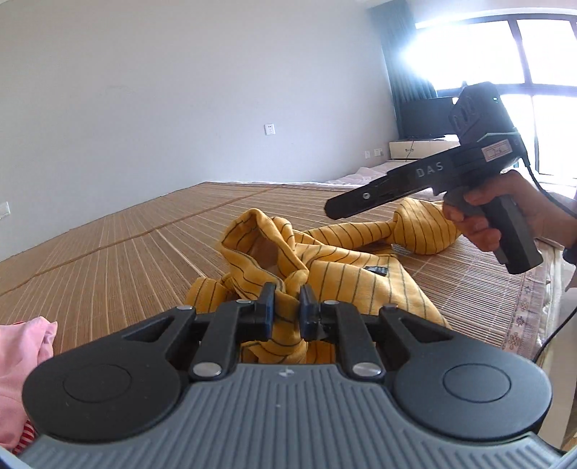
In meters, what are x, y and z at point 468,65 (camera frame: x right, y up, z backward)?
(2.035, 1.812, -2.096)

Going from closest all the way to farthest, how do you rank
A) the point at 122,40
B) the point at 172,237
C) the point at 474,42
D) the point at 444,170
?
1. the point at 444,170
2. the point at 172,237
3. the point at 122,40
4. the point at 474,42

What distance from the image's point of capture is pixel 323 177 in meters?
2.36

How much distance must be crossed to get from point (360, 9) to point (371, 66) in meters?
0.83

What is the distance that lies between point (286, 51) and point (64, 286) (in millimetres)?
2281

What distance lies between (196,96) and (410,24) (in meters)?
2.69

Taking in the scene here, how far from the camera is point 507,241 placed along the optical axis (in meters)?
0.19

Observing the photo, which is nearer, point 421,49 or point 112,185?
point 112,185

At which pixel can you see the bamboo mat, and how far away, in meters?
(126, 260), 0.528 meters

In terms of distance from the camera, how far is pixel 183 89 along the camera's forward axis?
153.9 cm

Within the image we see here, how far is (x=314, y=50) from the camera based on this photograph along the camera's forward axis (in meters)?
2.11

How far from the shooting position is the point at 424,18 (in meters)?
2.19

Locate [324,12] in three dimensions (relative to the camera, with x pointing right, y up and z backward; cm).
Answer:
(38.8, 219.6, -210.1)

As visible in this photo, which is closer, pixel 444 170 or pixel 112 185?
pixel 444 170

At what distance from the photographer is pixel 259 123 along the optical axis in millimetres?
1928

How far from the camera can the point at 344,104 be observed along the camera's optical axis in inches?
94.63

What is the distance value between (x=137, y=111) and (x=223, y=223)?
1.29 m

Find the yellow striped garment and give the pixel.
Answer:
[346,281]

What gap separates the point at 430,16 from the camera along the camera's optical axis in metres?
2.14
